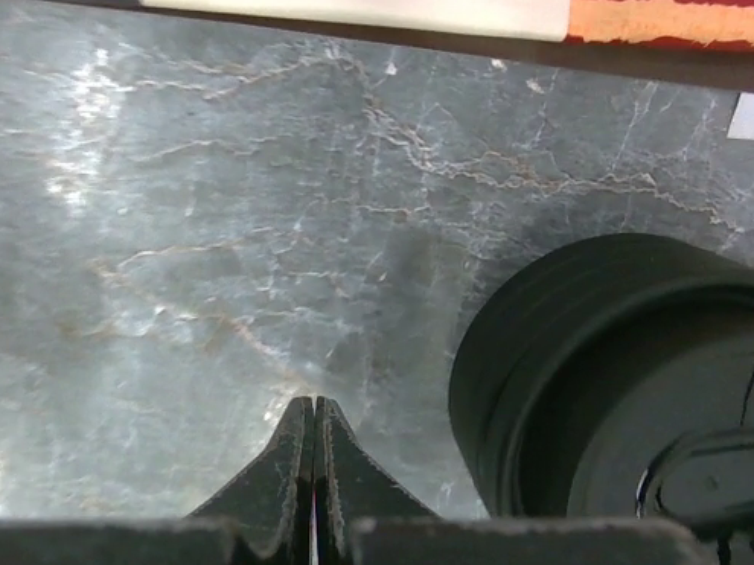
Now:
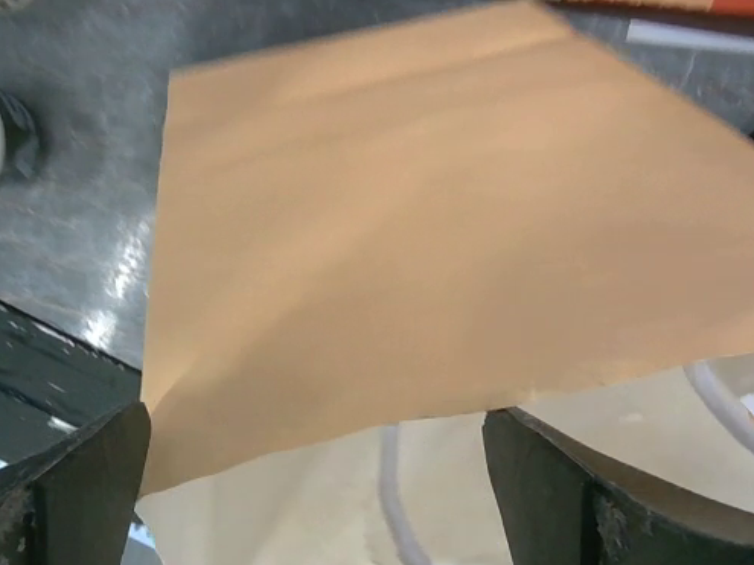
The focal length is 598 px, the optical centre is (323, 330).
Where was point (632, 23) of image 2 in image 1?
[746, 103]
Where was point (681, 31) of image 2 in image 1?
out of view
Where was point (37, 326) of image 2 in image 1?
out of view
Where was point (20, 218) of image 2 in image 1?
out of view
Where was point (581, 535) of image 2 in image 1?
on the gripper
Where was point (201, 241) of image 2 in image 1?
out of view
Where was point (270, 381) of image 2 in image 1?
out of view
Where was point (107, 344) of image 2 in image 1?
out of view
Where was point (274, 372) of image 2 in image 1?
out of view
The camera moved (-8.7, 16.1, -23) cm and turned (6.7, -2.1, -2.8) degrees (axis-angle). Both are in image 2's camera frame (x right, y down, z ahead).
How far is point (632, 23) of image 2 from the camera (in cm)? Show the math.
Match in image 1: (746, 103)
Lens distortion: small
Without the rotation = (746, 103) rotated by (-6.7, 2.1, 2.8) degrees = (773, 196)
Shift in y = 196 - 23 = 173 px
Pixels from centre = 196 - 330 = -134 px
Depth = (focal length * move down - pixels from centre * move ahead) / shift = (598 * 16.1 - (-134) * (-23)) / 173 = (9627.8 - 3082) / 173 = 6545.8 / 173 = 37.8 cm
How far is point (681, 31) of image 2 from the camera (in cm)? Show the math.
Match in image 1: out of view, so can't triangulate
Depth by eye ~ 37.5 cm
